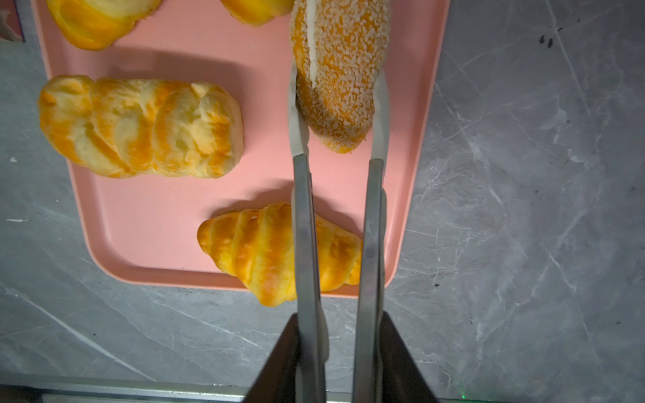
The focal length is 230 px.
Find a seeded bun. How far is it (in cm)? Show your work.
Position in the image: (340, 70)
Edges: (297, 76), (377, 76)
Size in pixels = 377 - 297 = 80 px
True size ≈ 4.5 cm
Distance from the camera = focal length * true size / size in pixels = 230 * 4.5 / 80 = 12.9 cm
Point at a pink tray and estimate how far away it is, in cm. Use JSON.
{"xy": [157, 227], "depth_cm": 19.9}
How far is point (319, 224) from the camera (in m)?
0.182
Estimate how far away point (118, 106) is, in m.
0.133
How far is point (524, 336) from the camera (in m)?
0.258
